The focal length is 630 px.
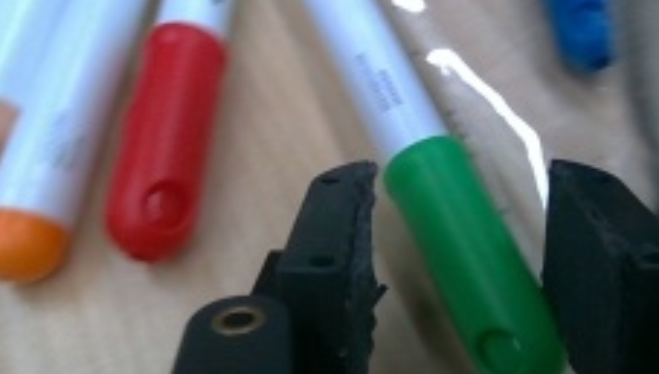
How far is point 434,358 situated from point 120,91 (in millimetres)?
87

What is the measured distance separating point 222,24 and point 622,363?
0.106m

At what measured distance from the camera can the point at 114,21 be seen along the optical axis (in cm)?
13.8

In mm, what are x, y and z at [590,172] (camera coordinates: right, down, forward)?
(38, -2, 87)

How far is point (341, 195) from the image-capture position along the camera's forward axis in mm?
87

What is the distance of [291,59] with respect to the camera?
0.148m

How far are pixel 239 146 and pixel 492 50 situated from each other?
64 millimetres

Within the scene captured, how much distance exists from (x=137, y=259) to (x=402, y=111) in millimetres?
56

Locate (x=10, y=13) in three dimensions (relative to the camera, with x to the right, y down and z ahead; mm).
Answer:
(-65, -36, 137)

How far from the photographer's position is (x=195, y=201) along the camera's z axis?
119 millimetres

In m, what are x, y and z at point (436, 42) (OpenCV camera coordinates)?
(0.026, -0.035, 0.150)

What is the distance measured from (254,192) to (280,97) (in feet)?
0.080

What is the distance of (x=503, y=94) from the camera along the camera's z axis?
14.2 centimetres

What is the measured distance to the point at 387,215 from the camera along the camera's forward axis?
0.410 ft

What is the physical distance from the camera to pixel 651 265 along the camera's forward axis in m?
0.066

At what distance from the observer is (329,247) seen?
0.075 m

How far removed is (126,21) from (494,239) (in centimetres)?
9.0

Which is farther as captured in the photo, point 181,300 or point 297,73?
point 297,73

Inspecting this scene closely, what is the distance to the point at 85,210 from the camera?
0.131m
